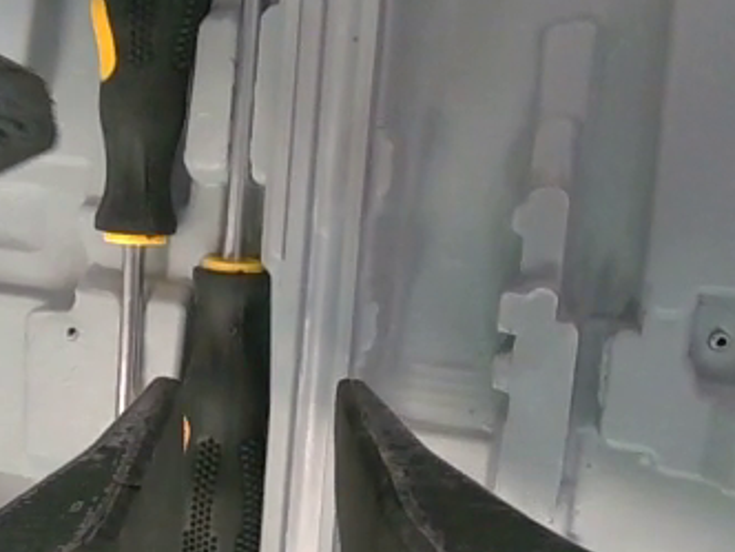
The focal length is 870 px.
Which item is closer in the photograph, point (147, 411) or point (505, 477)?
point (147, 411)

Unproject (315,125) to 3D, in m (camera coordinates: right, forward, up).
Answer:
(-0.011, 0.175, 0.030)

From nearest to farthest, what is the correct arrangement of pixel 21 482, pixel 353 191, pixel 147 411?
pixel 147 411, pixel 353 191, pixel 21 482

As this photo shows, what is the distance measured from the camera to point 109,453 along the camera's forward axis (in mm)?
103

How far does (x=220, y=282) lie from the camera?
18.3 centimetres

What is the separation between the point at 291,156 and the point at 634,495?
9.7 cm

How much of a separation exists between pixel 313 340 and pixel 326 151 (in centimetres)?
3.8

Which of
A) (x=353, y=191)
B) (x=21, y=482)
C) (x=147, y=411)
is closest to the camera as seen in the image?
(x=147, y=411)

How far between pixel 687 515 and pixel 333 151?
0.329 ft

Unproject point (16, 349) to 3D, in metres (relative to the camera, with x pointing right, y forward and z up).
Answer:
(-0.089, 0.210, -0.018)

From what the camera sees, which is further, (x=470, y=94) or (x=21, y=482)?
(x=21, y=482)

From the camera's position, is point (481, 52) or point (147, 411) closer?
point (147, 411)

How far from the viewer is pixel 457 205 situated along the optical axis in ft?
0.613

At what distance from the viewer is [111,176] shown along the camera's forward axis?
184 millimetres

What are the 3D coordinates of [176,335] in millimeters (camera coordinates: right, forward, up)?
(-43, 192, -13)

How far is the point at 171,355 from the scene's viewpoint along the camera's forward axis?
19.3 centimetres

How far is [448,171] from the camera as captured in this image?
18.7 centimetres

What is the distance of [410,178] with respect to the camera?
187 mm

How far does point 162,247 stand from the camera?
19.6cm

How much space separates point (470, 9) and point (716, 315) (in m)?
0.077

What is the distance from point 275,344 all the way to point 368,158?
43 mm

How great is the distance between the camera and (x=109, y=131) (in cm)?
18.4

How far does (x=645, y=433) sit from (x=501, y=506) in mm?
88
